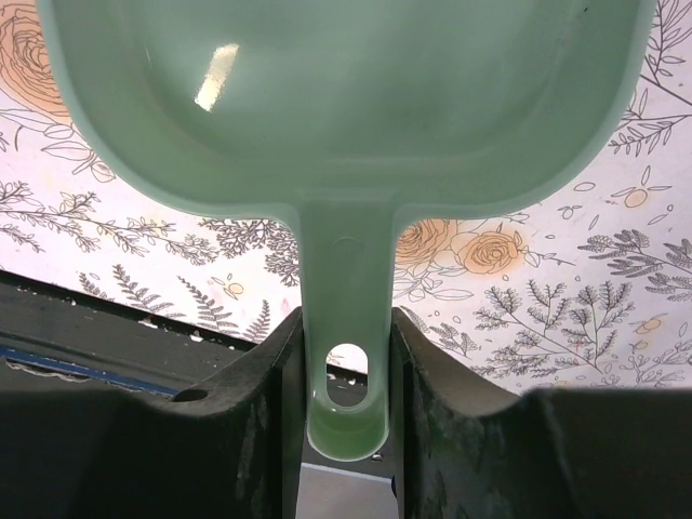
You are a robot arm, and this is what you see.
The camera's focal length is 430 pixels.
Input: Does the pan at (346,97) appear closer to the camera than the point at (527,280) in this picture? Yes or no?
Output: Yes.
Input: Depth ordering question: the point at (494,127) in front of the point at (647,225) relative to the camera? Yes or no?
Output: Yes.
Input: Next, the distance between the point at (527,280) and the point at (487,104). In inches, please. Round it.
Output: Around 5 in.
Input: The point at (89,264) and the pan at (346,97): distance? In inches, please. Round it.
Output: I'd say 6 in.
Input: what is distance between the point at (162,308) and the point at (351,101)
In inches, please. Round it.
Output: 6 in or so.
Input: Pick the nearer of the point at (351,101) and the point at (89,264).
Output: Looks like the point at (351,101).
